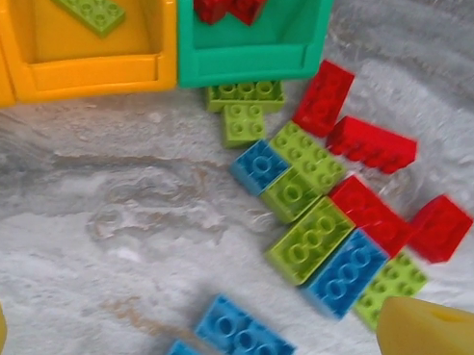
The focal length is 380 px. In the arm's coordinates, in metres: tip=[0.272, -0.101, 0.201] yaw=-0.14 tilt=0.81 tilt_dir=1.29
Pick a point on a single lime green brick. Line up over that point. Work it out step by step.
Single lime green brick: at (87, 4)
Where the gripper would land: (151, 317)
Gap right in the image ≈ -0.066 m
Gap up in the image ≈ 0.257 m
Image right, in the arm's axes = (cos(yaw), sin(yaw)) = (cos(-0.14), sin(-0.14)) = (0.990, -0.140)
Image up, in the arm's axes = (-sin(yaw), cos(yaw)) = (0.140, 0.990)
Move = gap right × image right + gap up × image up = -0.066 × (0.990, -0.140) + 0.257 × (0.140, 0.990) = (-0.029, 0.264) m
Goal = tip + move = (0.272, -0.101) + (-0.029, 0.264) = (0.243, 0.163) m
Length of the move = √((-0.029)² + 0.264²) = 0.266 m
Lined up to begin with (within 0.02 m)? 0.266 ≥ 0.02, so no
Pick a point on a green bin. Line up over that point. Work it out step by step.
Green bin: at (252, 61)
Where the gripper would land: (151, 317)
Gap right in the image ≈ 0.072 m
Gap up in the image ≈ 0.192 m
Image right, in the arm's axes = (cos(yaw), sin(yaw)) = (cos(-0.14), sin(-0.14)) = (0.990, -0.140)
Image up, in the arm's axes = (-sin(yaw), cos(yaw)) = (0.140, 0.990)
Move = gap right × image right + gap up × image up = 0.072 × (0.990, -0.140) + 0.192 × (0.140, 0.990) = (0.098, 0.180) m
Goal = tip + move = (0.272, -0.101) + (0.098, 0.180) = (0.370, 0.079) m
Length of the move = √(0.098² + 0.180²) = 0.205 m
Lined up to begin with (within 0.02 m)? 0.205 ≥ 0.02, so no
